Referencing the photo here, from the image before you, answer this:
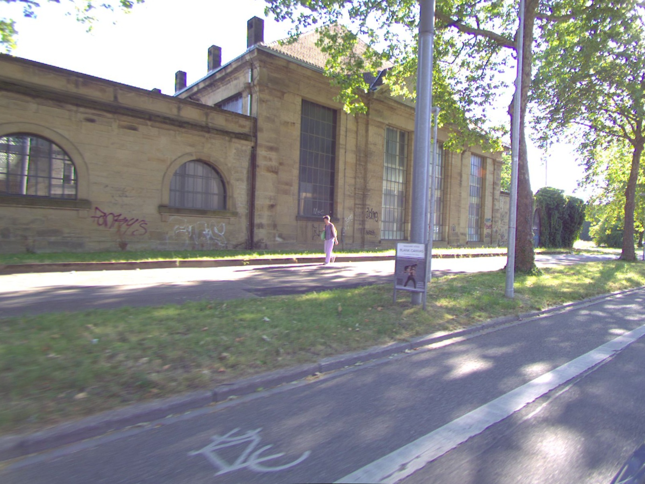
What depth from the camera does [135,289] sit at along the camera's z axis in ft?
26.4

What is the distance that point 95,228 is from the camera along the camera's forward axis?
13167mm

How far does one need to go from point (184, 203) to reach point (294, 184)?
4.96m

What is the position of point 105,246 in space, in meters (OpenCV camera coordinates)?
(-7.06, 0.13, 13.36)

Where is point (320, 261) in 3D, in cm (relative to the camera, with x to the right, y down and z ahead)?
(-7, 68, 1474)

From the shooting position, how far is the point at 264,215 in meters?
17.0

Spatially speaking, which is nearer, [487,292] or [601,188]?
[487,292]

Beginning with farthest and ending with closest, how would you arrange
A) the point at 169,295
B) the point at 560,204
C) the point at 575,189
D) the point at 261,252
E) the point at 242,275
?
the point at 575,189
the point at 560,204
the point at 261,252
the point at 242,275
the point at 169,295

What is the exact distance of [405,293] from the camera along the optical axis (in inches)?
350

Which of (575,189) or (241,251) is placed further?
(575,189)

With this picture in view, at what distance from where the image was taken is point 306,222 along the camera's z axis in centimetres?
1851

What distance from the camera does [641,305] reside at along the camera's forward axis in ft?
30.5

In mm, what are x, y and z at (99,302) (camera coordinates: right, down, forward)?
(-3720, 967, 6856)

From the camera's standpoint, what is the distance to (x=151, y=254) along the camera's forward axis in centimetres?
1216

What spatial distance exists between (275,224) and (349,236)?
459 cm

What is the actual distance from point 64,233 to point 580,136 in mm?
29079

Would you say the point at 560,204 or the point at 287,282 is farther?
the point at 560,204

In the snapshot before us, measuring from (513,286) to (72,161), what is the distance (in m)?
13.5

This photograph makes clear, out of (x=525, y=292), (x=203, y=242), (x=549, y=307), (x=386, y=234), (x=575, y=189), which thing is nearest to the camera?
(x=549, y=307)

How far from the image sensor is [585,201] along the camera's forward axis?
41954mm

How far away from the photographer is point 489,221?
3009cm

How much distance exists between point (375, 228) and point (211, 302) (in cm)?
1546

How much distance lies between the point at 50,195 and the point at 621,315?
1540cm
